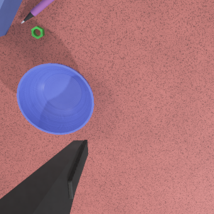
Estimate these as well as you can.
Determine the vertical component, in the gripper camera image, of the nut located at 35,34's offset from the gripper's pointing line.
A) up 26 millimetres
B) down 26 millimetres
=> A
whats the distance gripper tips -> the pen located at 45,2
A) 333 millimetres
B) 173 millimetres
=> A
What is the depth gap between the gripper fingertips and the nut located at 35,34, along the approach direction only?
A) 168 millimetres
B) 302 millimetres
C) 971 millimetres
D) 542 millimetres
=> B
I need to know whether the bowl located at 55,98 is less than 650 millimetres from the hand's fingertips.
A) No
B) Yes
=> B
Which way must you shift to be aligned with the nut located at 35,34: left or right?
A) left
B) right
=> A
